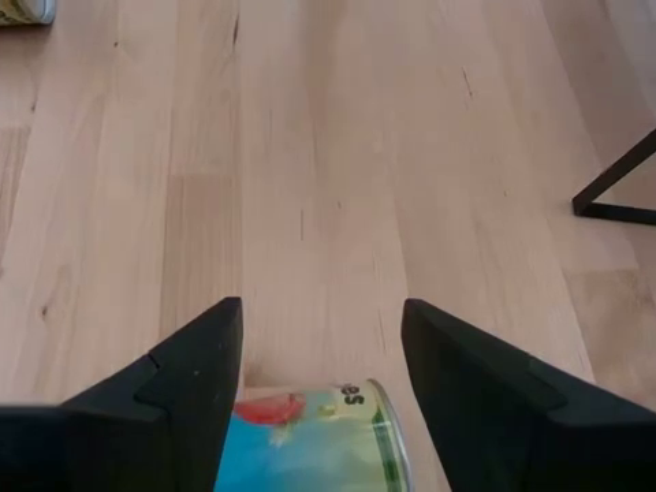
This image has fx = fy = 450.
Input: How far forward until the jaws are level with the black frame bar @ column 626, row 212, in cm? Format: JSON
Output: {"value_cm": 16.8}
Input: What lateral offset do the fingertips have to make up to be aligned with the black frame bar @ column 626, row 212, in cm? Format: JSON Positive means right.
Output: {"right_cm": 20.3}
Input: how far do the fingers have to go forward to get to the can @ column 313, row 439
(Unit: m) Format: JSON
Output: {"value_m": 0.034}
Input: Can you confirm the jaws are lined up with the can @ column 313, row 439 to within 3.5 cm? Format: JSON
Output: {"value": false}
